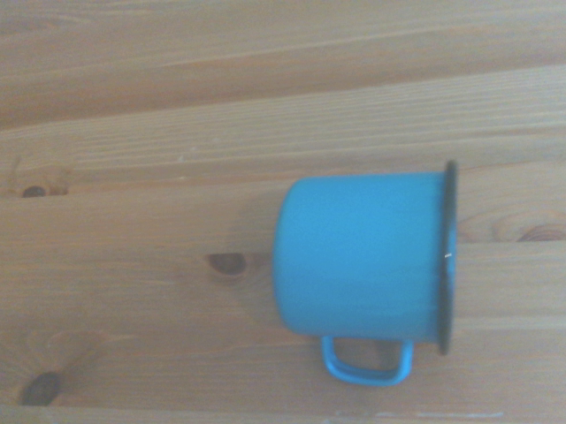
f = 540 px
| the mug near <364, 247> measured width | 0.079 meters |
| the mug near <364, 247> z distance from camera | 0.236 meters |
